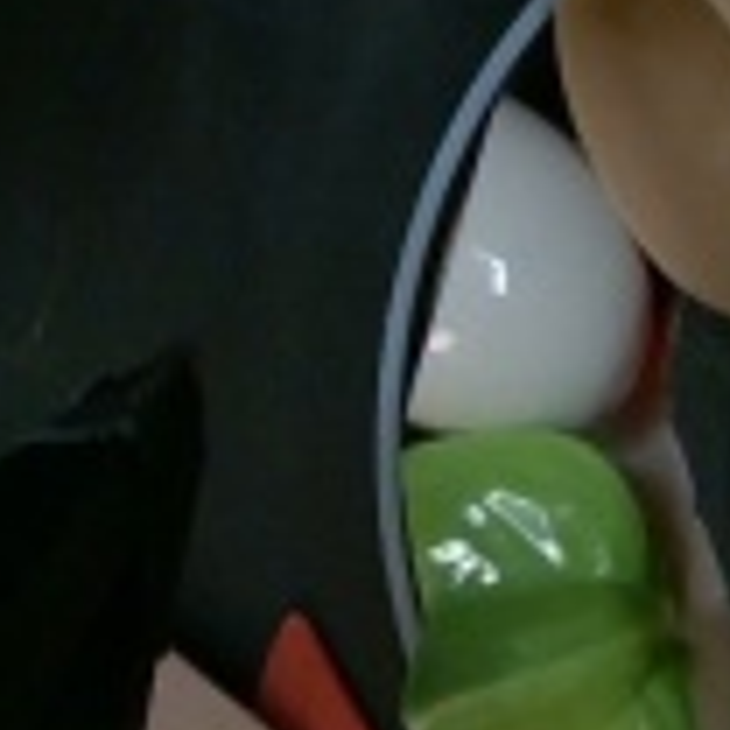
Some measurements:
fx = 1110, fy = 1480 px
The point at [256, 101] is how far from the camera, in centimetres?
about 20.0 centimetres
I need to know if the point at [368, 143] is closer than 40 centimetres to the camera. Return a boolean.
true
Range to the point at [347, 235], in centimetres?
about 20.2 centimetres
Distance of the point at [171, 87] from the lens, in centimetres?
about 20.2 centimetres
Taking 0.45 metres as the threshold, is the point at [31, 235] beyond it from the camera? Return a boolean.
false
